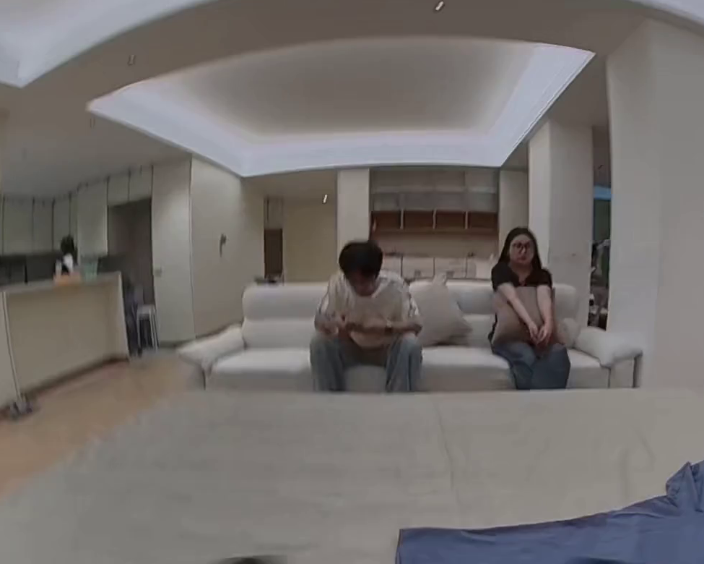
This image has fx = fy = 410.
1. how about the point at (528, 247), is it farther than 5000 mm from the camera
no
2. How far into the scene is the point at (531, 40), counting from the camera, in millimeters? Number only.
2240
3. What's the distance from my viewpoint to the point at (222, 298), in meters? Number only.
5.817
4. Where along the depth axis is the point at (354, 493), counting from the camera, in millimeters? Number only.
629
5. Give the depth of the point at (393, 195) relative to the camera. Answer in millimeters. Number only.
5991
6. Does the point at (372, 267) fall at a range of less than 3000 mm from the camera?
yes
